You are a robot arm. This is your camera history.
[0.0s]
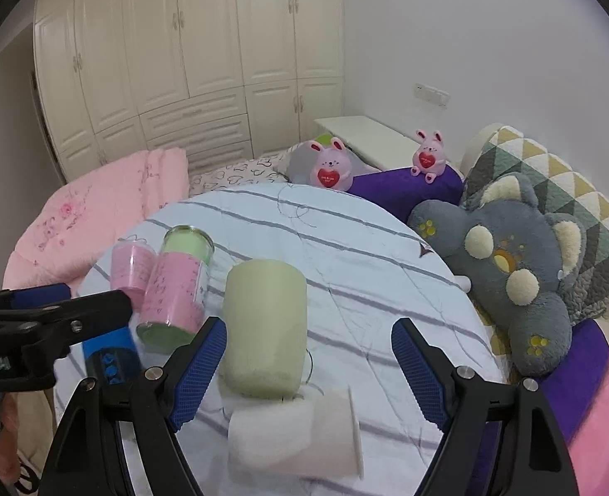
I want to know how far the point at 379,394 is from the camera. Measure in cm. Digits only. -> 19.0
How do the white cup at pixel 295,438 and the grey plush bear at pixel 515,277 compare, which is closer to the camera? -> white cup
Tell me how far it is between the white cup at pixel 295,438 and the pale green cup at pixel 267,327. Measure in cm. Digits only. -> 8.3
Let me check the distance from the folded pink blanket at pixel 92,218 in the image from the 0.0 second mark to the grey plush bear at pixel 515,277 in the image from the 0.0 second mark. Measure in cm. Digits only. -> 136.4
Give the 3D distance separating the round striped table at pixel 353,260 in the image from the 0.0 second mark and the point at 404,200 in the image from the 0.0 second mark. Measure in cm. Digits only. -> 48.8
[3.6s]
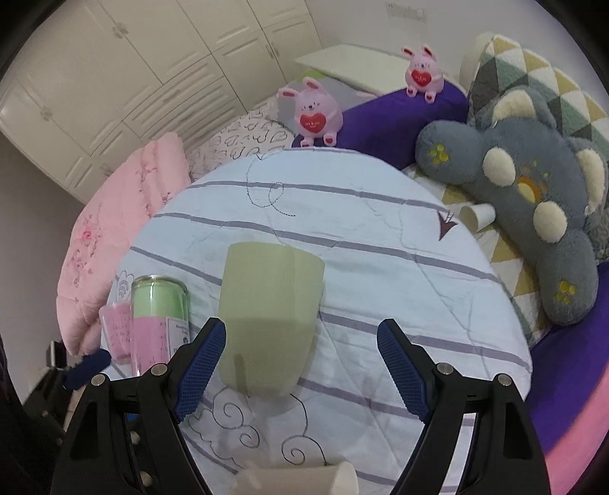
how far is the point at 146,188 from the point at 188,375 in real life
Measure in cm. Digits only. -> 101.8
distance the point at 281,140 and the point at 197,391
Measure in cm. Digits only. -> 107.9
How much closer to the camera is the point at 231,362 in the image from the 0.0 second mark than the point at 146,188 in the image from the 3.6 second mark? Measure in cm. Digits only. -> 63.5
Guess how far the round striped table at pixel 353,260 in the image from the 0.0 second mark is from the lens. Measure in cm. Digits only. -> 30.6
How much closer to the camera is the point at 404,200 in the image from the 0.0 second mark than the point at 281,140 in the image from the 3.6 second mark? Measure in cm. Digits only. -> 26.6
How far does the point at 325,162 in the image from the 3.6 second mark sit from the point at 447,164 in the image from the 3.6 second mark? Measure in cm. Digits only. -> 42.4
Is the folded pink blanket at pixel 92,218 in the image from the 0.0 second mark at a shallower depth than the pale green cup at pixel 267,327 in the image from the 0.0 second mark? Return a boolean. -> False
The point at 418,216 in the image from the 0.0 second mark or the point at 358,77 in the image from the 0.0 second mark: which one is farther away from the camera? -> point at 358,77 in the image from the 0.0 second mark
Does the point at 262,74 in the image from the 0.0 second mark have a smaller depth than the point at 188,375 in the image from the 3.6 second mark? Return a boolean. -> False
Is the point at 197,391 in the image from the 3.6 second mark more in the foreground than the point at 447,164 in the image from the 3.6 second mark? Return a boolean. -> True
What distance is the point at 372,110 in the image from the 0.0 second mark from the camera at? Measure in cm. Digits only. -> 154.5
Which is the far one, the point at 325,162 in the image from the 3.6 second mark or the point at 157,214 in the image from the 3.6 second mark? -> point at 157,214 in the image from the 3.6 second mark
